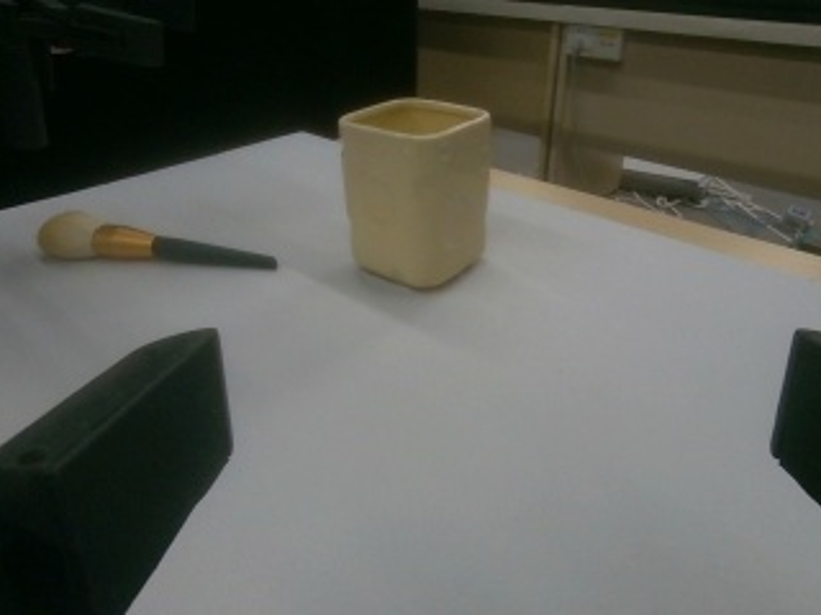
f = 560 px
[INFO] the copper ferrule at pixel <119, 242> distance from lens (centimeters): 41.2
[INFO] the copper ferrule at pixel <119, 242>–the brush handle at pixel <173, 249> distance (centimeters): 4.0
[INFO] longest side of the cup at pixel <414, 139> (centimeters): 13.7
